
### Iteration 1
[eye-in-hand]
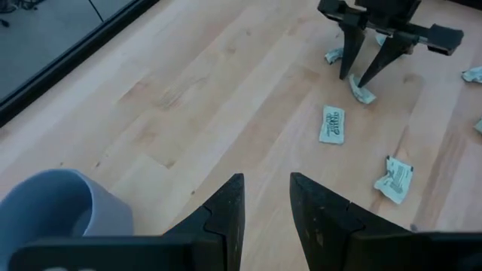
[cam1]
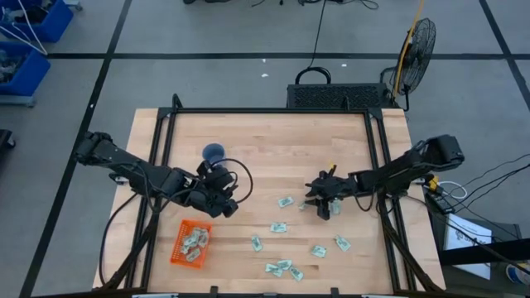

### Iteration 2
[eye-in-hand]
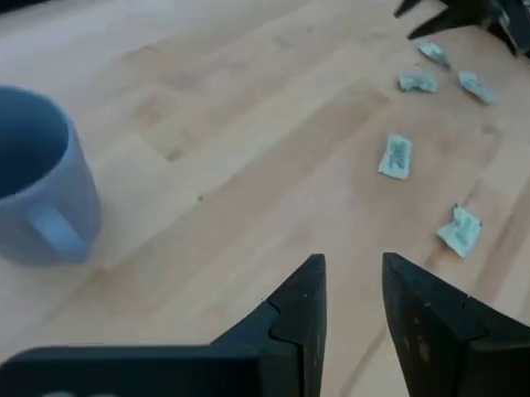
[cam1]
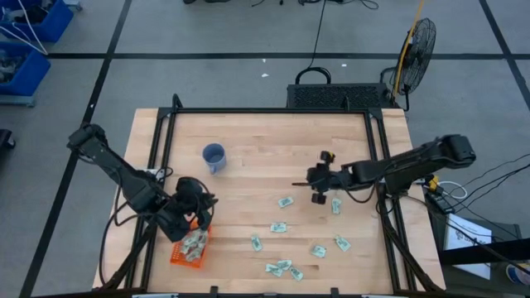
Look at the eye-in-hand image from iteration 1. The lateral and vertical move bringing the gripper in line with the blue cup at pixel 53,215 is 0.21 m to the left and 0.11 m down.
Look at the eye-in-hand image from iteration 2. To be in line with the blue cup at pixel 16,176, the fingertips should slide 0.23 m to the left.
